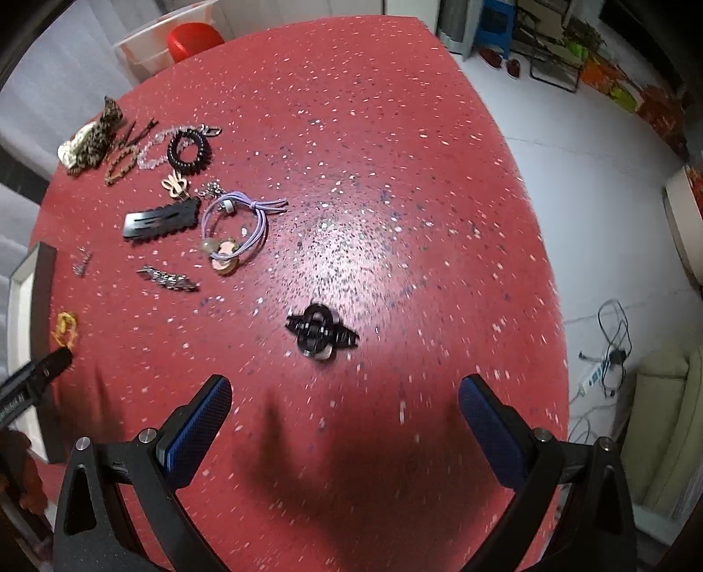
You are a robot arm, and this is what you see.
Looking through the camera, pixel (227, 499) is about 6 inches away.
Pixel (275, 221) and pixel (227, 499) sit about 8 inches from each other.
The actual distance between pixel (145, 400) and pixel (439, 138) is close to 12 inches.
The camera is separated from pixel (284, 247) by 7 inches.
